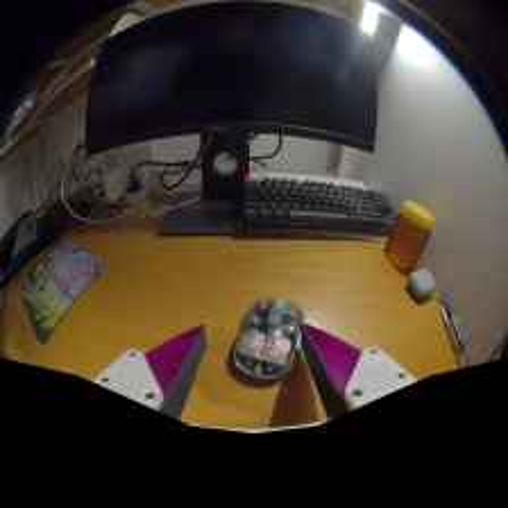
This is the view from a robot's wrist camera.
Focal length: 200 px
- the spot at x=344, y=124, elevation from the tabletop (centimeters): 21.8
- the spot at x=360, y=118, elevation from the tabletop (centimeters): 23.9
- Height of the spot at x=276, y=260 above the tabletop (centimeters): 0.0
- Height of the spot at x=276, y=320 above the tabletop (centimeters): 5.5
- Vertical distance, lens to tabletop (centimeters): 20.4
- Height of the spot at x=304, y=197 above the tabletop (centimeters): 6.0
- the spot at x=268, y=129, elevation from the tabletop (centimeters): 18.4
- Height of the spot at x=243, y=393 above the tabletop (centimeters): 0.0
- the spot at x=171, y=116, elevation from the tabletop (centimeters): 21.5
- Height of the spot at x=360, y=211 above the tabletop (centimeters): 5.2
